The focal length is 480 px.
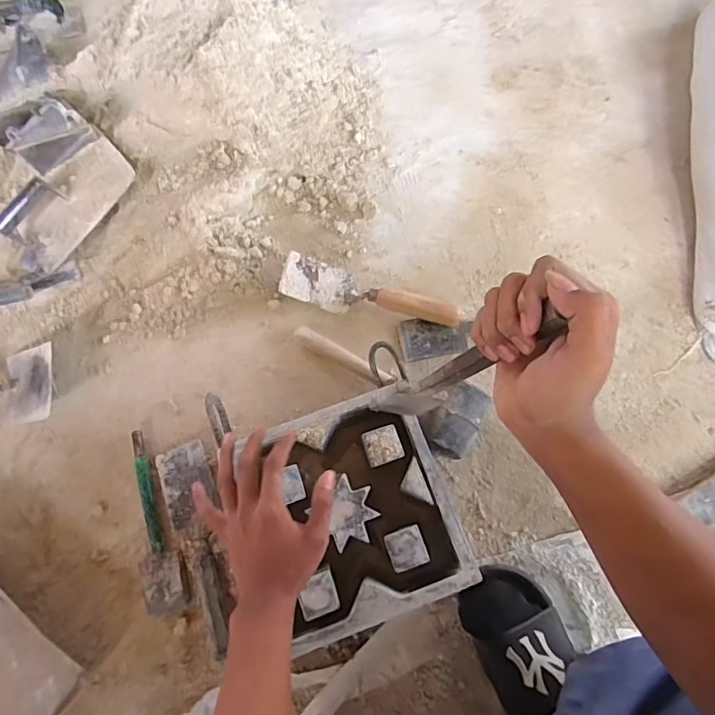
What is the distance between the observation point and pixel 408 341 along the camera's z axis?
710 millimetres

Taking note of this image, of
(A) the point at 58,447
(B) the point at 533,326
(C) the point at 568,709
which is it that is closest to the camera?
(B) the point at 533,326

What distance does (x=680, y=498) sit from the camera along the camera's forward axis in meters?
0.630

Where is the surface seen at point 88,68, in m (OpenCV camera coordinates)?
(-0.445, -0.477, 0.796)

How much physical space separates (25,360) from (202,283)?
0.281 m

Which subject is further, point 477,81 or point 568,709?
point 477,81

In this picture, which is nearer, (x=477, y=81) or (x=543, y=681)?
(x=543, y=681)

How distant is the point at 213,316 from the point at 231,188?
199 millimetres

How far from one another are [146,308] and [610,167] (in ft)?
2.567

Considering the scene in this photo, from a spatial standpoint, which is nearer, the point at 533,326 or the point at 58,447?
the point at 533,326

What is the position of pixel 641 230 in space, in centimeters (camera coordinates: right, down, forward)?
(45.0, -20.2, 76.4)

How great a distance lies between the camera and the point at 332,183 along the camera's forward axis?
80.8cm

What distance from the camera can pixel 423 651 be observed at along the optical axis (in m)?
0.591

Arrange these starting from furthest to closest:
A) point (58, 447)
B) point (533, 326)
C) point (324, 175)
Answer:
point (324, 175)
point (58, 447)
point (533, 326)

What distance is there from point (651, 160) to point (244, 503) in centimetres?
82.2

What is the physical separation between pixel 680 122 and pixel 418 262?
1.686 ft

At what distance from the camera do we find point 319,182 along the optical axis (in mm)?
809

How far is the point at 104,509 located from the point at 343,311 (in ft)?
1.438

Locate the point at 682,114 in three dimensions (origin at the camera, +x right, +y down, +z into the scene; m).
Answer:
(0.551, -0.412, 0.817)

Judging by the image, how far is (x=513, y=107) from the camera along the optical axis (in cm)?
84.6

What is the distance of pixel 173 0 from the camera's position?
2.571 ft

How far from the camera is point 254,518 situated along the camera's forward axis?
0.452 metres

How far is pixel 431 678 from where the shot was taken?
1.908ft
